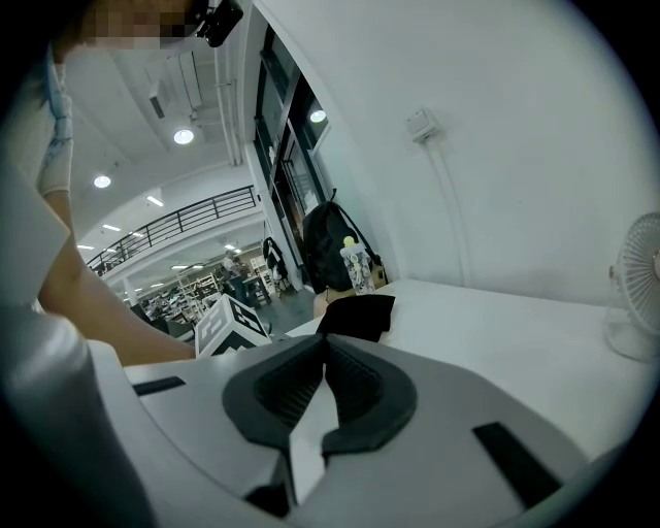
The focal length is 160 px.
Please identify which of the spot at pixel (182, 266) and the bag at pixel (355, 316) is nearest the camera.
The bag at pixel (355, 316), it seems.
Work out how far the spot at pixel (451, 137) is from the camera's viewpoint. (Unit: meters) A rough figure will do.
It's 0.3 m away.
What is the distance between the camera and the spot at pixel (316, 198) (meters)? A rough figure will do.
Looks like 1.8 m.
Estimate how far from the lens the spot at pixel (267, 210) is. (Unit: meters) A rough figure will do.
Approximately 3.7 m.
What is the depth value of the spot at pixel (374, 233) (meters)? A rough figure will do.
0.7 m or so.
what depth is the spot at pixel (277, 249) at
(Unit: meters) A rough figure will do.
Its depth is about 3.7 m.
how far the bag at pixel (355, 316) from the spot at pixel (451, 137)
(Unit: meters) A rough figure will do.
Approximately 0.6 m.
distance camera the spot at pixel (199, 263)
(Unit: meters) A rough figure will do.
Somewhere near 3.9 m.
